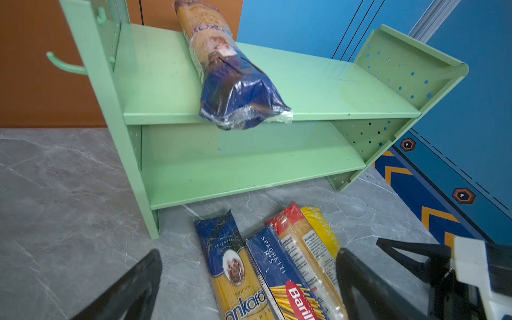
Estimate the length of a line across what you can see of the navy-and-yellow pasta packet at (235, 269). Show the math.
Real size: about 7.4 cm
Edge pixels: (211, 279), (251, 263)
Apparent size = sqrt((251 - 211)^2 + (279 - 263)^2) = 43 px
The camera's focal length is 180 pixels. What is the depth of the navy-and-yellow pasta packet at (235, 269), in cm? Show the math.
Depth = focal length * real size / apparent size = 180 * 7.4 / 43 = 31.0 cm
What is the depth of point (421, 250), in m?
0.25
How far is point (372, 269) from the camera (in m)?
0.42
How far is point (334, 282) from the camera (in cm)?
33.1
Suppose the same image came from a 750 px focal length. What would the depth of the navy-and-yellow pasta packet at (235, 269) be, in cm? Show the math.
Depth = focal length * real size / apparent size = 750 * 7.4 / 43 = 129.1 cm
